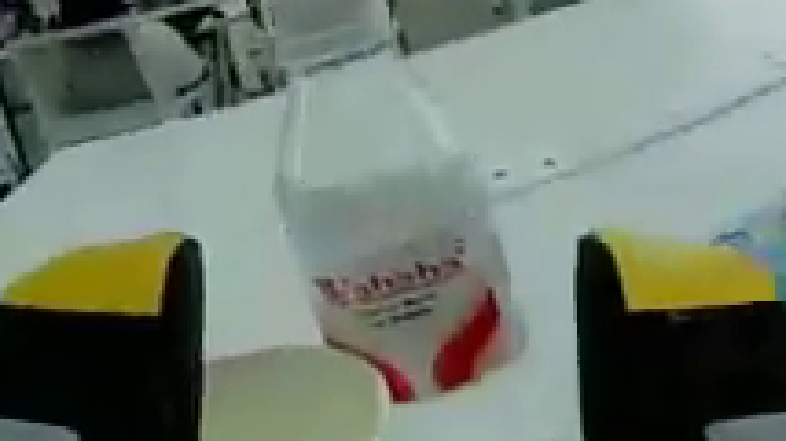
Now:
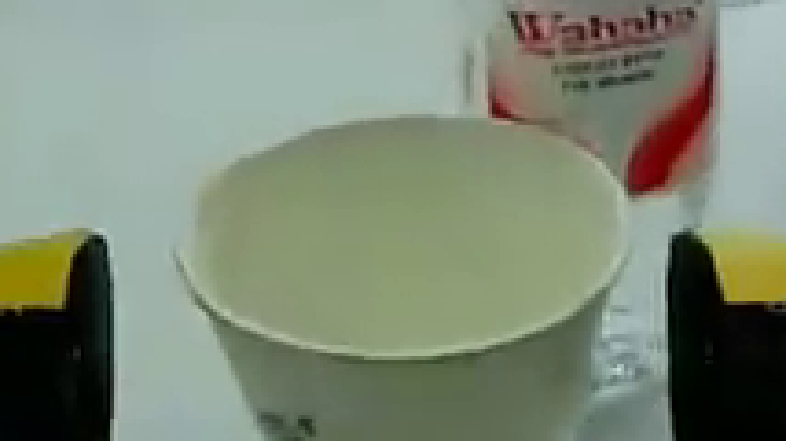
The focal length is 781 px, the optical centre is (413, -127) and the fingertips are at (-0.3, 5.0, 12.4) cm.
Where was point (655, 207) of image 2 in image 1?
[466, 395]
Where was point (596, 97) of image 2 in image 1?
[392, 330]
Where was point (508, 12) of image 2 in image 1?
[315, 279]
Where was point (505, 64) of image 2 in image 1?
[325, 313]
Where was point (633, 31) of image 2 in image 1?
[406, 281]
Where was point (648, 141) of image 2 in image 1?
[445, 352]
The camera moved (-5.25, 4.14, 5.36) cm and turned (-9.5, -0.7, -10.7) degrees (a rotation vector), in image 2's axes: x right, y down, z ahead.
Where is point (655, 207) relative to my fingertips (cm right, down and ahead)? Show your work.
In image 1: (466, 395)
Lens distortion: too large to triangulate
Estimated depth ~ 15.2 cm
Right of the camera ~ 5.2 cm
Down from the camera ~ 7.2 cm
From the fingertips = (right, down, depth) - fingertips = (5.2, 7.2, 15.2) - (-0.3, 5.0, 12.4) = (5.5, 2.2, 2.8) cm
Would the fingertips close on that exact spot? no
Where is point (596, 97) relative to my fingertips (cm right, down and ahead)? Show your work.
In image 1: (392, 330)
Lens distortion: too large to triangulate
Estimated depth ~ 14.8 cm
Right of the camera ~ 3.6 cm
Down from the camera ~ 4.5 cm
From the fingertips = (right, down, depth) - fingertips = (3.6, 4.5, 14.8) - (-0.3, 5.0, 12.4) = (3.9, -0.5, 2.4) cm
Would the fingertips close on that exact spot? no
